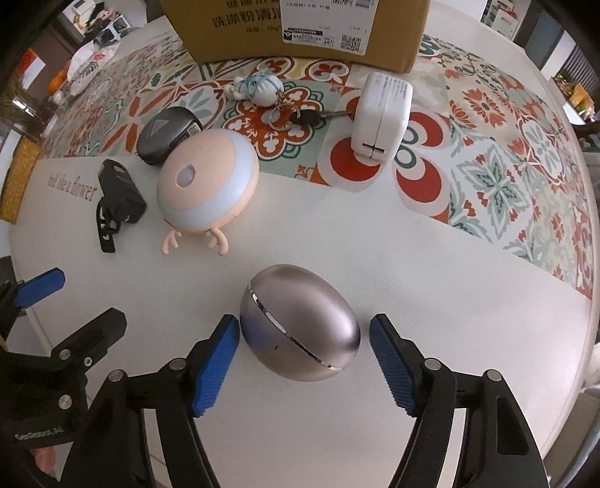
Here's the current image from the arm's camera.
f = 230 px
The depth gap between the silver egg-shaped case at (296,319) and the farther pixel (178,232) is 2.9 cm.
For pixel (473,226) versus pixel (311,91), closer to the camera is pixel (473,226).
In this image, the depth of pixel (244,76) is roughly 16.4 cm.
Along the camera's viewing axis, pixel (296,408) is 11.9 cm out.
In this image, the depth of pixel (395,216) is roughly 13.0 cm.
